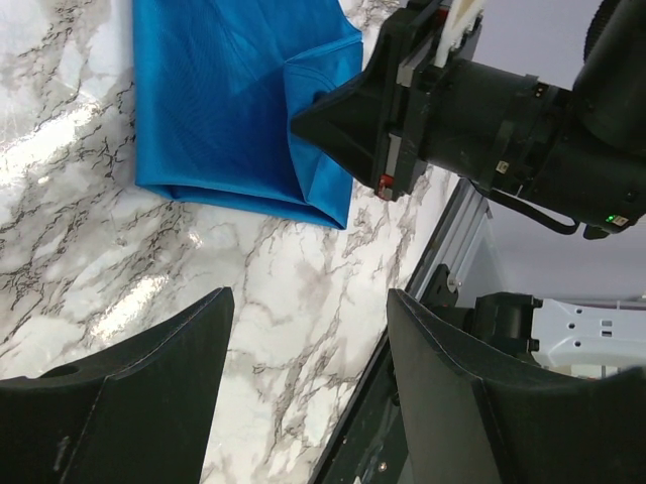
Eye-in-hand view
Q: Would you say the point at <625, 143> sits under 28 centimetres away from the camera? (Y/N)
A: Y
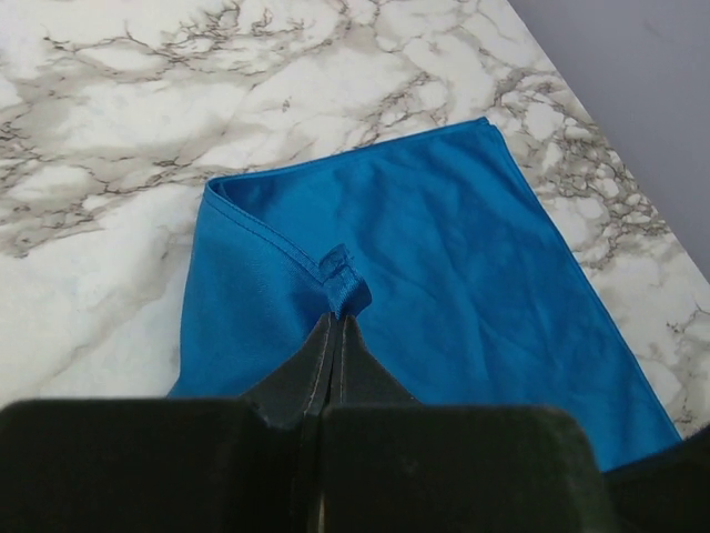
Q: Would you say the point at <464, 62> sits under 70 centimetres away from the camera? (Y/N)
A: Y
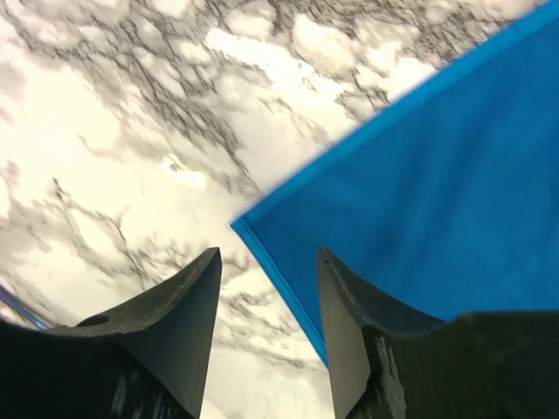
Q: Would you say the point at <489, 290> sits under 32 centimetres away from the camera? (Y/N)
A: Y
